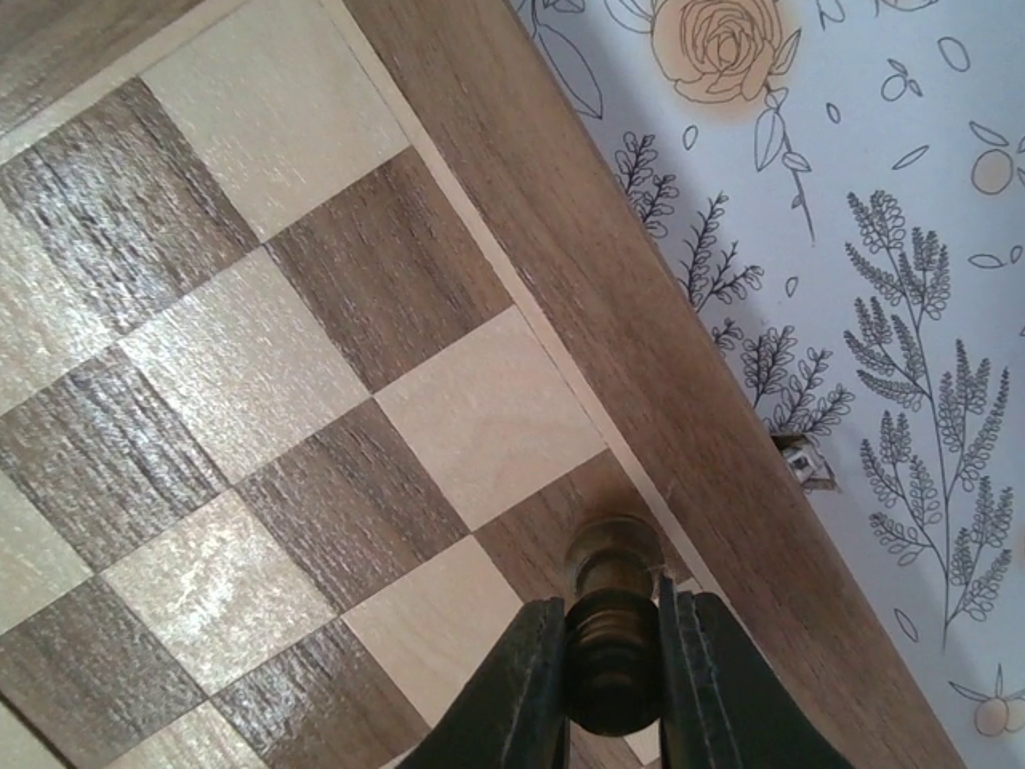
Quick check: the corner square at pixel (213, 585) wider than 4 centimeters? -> Nope.
